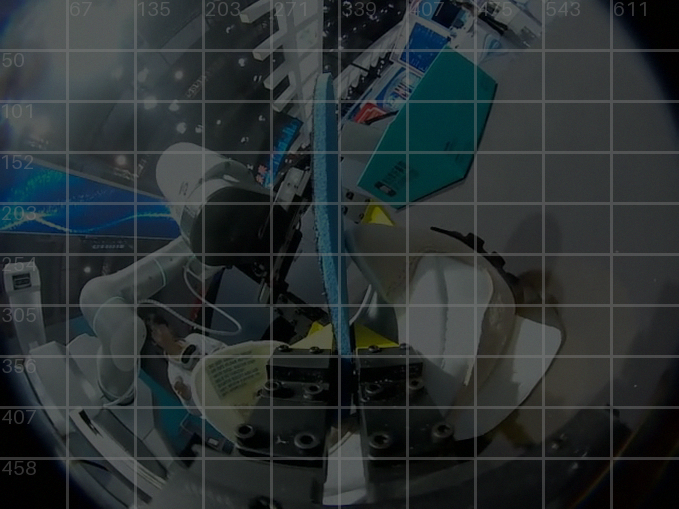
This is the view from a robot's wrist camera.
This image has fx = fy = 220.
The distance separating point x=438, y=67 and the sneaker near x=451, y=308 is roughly 0.43 m.
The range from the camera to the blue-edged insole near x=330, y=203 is 0.08 m.
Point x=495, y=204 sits 0.19 m from the camera.
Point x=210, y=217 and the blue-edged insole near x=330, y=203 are 0.11 m apart.
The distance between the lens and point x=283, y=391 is 0.06 m.
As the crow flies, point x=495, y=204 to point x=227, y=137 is 6.72 m.
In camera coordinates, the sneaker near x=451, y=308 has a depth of 0.08 m.
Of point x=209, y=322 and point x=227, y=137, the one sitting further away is point x=227, y=137.
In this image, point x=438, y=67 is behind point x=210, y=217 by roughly 0.16 m.
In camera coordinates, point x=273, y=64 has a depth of 4.51 m.
